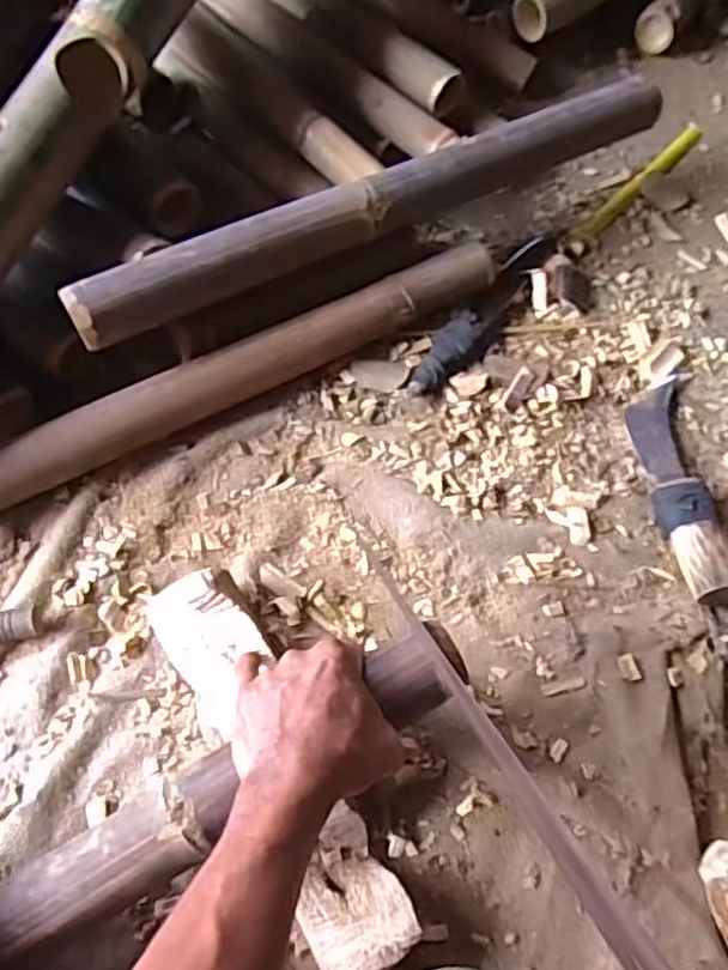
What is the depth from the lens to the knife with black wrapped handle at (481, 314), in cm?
76.4
